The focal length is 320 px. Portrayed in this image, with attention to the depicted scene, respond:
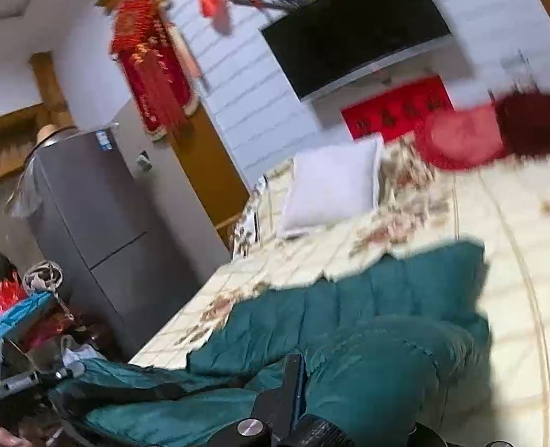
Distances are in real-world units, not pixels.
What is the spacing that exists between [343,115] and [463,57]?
2.028 ft

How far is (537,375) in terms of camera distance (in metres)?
0.193

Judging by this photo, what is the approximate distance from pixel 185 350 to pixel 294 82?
1150 mm

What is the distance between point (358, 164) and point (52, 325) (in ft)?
4.757

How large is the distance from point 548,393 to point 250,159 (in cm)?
164.7

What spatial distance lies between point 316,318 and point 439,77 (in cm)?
127.9

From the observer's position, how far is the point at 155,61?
63.76 inches

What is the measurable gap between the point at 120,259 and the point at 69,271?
0.290 metres

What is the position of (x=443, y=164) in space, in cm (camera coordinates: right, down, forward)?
(66.1, -26.0, 116.2)

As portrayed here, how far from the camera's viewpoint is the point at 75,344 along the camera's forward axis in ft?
4.031

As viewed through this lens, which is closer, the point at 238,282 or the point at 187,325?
the point at 187,325

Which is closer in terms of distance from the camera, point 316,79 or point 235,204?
point 316,79

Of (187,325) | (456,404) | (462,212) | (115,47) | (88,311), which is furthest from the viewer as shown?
(115,47)

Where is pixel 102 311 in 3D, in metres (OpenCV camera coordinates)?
(-0.878, 0.395, 1.418)

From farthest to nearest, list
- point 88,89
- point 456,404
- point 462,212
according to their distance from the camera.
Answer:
point 88,89 > point 462,212 > point 456,404

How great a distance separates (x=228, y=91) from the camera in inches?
63.70

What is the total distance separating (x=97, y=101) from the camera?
210.5 centimetres

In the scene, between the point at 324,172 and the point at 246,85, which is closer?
the point at 324,172

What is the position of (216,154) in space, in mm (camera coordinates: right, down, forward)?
(-326, -383, 1746)

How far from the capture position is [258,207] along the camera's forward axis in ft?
4.746

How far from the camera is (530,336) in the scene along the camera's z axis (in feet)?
0.783

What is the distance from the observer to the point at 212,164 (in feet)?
5.828

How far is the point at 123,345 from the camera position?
57.01 inches
